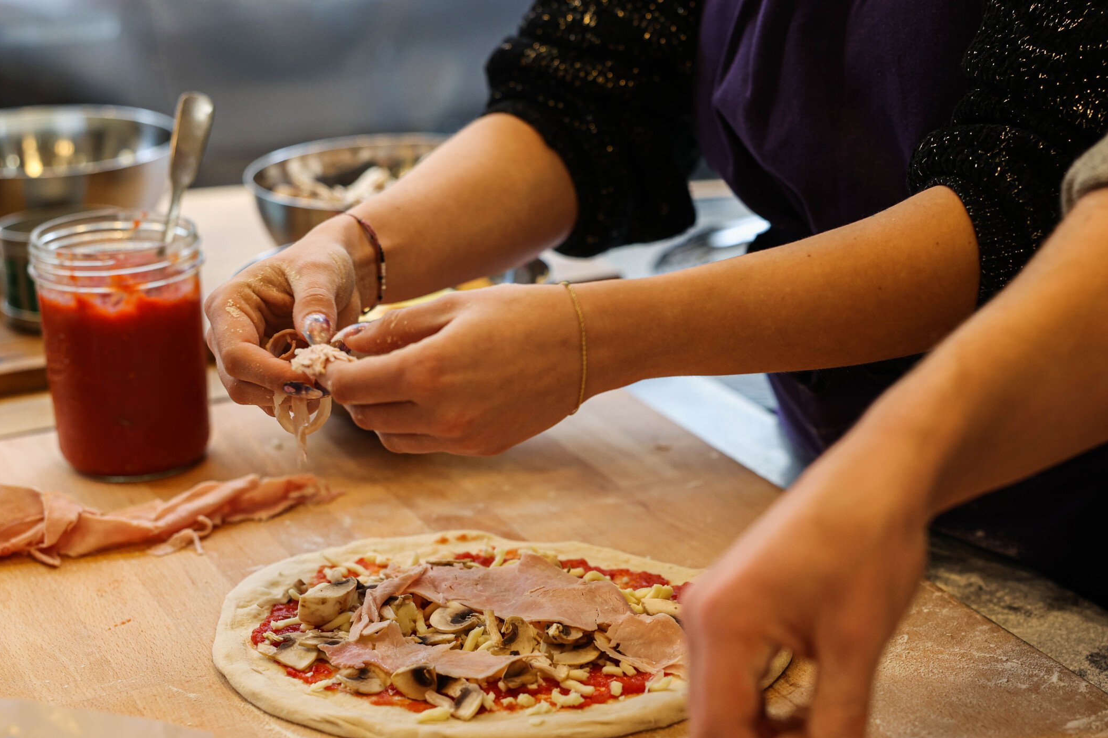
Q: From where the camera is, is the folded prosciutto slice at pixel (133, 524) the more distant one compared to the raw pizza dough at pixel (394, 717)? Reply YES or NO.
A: YES.
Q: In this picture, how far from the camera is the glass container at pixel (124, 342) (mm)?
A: Around 1081 millimetres.
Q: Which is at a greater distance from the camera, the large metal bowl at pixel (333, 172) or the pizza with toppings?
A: The large metal bowl.
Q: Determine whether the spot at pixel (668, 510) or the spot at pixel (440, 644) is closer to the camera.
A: The spot at pixel (440, 644).
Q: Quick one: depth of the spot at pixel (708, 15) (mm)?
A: Around 1103 millimetres.
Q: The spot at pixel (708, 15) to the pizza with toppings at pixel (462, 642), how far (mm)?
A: Around 419 millimetres.
